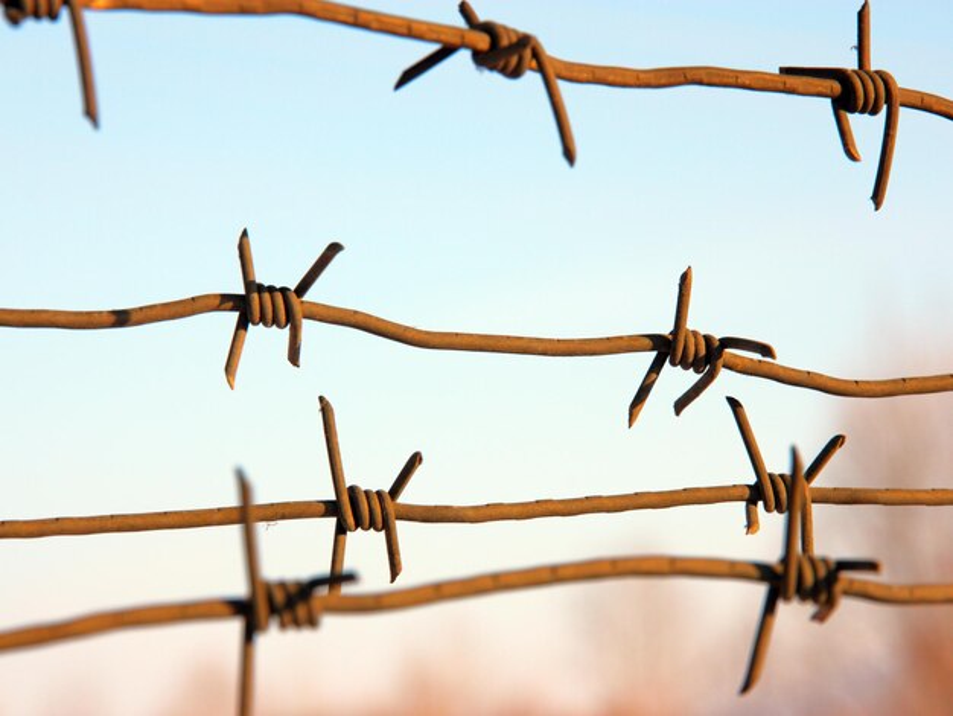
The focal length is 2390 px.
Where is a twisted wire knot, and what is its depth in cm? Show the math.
Location: (800, 572)
Opposite edges: (751, 687), (815, 462)
Size in pixels = √((815 − 751)² + (687 − 462)²) = 234 px
True size ≈ 4.0 cm
Depth = focal length × true size ÷ size in pixels = 2390 × 4.0 ÷ 234 = 40.9 cm
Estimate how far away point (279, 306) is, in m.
0.480
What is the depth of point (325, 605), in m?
0.375
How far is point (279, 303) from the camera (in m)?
0.480
